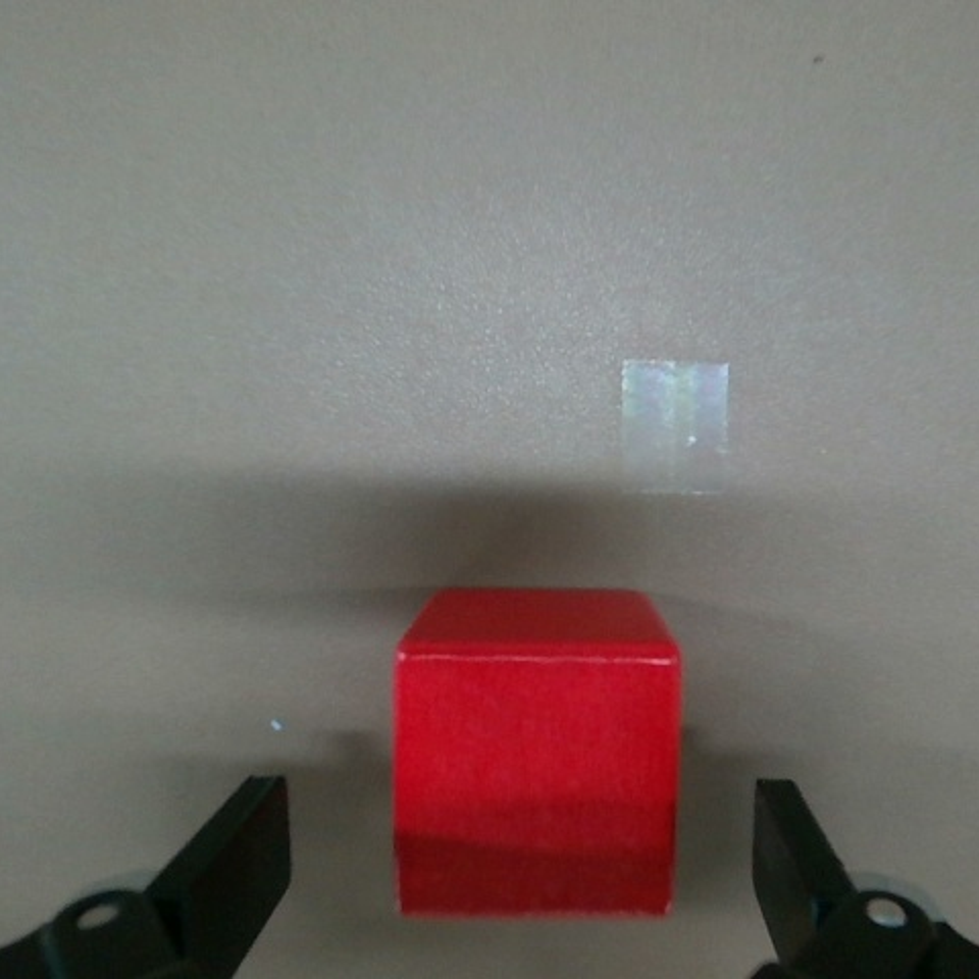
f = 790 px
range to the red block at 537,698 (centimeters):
13
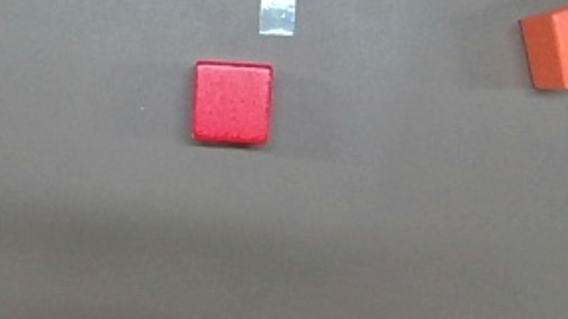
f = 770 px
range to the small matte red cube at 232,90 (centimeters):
48
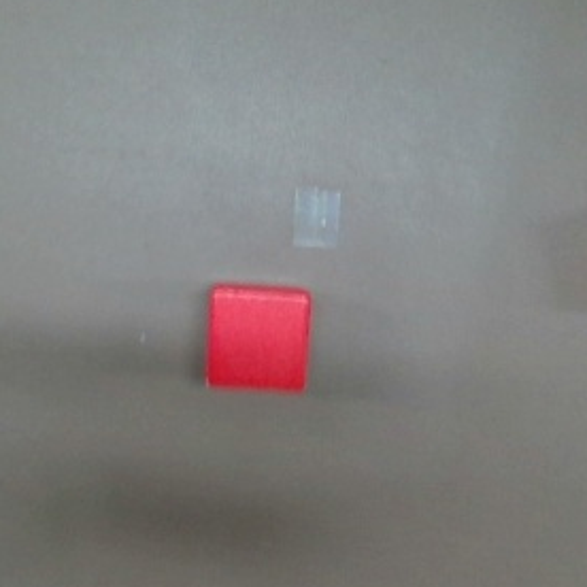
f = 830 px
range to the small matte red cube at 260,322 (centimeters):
40
